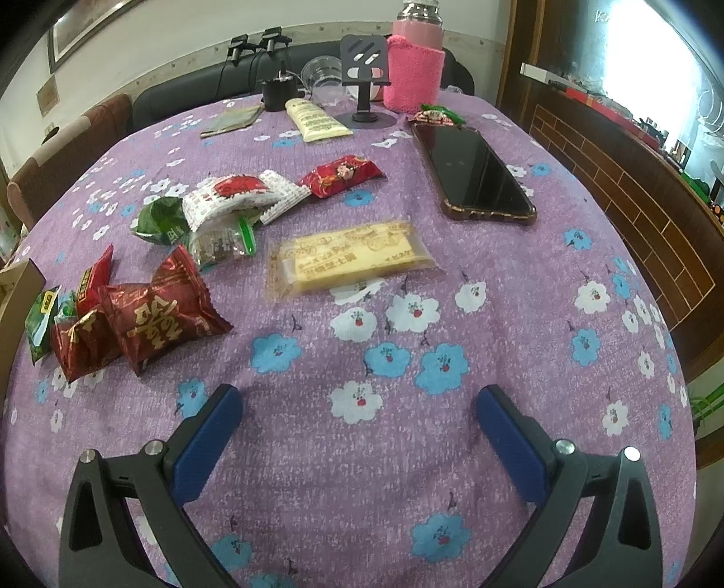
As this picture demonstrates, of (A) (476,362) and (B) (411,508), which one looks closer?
(B) (411,508)

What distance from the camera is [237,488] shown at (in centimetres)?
8.5

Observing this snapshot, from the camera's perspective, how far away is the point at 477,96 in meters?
1.146

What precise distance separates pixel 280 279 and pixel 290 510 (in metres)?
0.111

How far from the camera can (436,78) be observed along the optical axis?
0.262 m

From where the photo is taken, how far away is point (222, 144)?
10.60 inches

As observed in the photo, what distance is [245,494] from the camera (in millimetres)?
83

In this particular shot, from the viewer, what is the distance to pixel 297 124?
0.885 feet

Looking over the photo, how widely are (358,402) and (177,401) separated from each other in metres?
0.085

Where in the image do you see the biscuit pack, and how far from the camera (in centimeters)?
(348,262), 13.9 centimeters

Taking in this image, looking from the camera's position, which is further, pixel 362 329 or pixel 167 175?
pixel 167 175

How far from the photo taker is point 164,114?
0.907m

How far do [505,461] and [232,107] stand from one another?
1.961 feet

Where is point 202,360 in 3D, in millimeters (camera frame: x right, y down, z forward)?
(-76, 26, 117)

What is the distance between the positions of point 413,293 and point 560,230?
0.135 meters

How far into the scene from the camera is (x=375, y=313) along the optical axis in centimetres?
13.1

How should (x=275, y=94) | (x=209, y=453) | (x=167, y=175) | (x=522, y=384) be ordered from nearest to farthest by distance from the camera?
1. (x=209, y=453)
2. (x=522, y=384)
3. (x=167, y=175)
4. (x=275, y=94)

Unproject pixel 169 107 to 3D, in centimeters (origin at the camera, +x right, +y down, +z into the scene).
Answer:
(-97.7, -102.2, 89.1)
